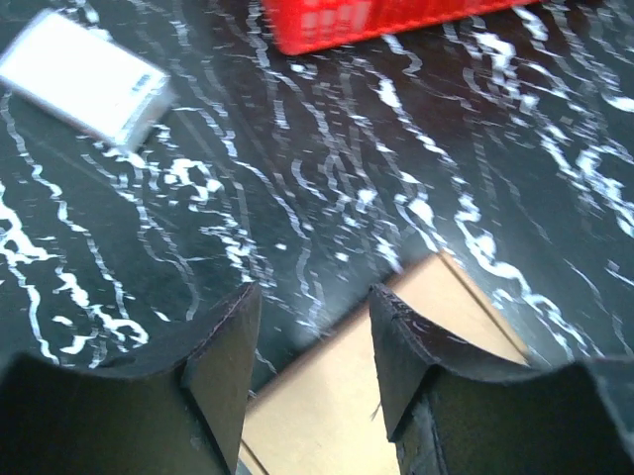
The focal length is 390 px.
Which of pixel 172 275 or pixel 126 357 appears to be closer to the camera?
pixel 126 357

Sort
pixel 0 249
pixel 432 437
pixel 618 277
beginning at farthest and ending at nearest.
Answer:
pixel 618 277
pixel 0 249
pixel 432 437

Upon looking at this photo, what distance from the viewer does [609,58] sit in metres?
0.385

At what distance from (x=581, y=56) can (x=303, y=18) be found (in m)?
0.290

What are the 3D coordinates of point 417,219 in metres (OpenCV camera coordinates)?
(0.083, -0.018, 0.324)

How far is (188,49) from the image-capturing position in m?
0.333

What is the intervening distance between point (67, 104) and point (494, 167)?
0.350 m

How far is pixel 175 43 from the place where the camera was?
33.3cm

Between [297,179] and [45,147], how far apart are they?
20.0 centimetres

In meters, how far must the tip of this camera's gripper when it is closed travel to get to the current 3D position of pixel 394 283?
0.131

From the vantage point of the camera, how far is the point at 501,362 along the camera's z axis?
74mm

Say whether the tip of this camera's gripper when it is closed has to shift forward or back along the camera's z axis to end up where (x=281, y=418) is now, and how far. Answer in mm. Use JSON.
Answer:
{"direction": "forward", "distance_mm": 81}

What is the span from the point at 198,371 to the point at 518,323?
309mm

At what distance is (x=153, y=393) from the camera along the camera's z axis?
52mm

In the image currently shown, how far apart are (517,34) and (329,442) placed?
40.6cm

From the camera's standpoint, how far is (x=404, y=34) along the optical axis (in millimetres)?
362

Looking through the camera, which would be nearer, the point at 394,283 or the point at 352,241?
the point at 394,283

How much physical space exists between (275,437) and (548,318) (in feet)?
0.789

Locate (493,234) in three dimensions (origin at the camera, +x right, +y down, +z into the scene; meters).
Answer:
(0.150, -0.006, 0.329)

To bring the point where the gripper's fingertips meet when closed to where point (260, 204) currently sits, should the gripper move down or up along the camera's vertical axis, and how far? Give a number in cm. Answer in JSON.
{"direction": "up", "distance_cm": 4.9}

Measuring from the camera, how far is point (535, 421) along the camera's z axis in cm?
4.2

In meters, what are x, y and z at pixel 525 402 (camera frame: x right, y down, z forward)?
(0.024, 0.018, 0.044)

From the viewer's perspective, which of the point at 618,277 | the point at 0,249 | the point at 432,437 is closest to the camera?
the point at 432,437

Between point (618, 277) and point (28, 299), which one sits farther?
point (618, 277)

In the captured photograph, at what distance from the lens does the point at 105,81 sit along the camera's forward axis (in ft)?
0.946

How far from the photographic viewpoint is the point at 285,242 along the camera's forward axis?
0.306 metres

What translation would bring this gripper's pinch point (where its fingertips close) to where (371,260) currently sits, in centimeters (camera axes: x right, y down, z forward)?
(4.5, -0.4, 16.2)
